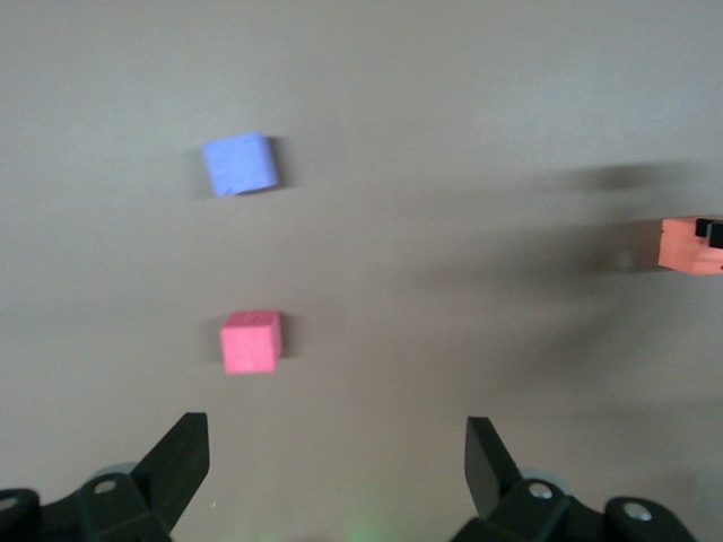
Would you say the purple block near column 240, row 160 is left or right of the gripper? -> left
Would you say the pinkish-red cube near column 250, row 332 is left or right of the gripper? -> left
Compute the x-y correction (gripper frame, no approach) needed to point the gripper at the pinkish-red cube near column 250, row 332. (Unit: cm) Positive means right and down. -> -12.8, 3.7
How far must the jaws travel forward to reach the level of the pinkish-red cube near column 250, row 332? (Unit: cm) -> 35.8
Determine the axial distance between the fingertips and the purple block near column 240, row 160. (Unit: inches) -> 12.8
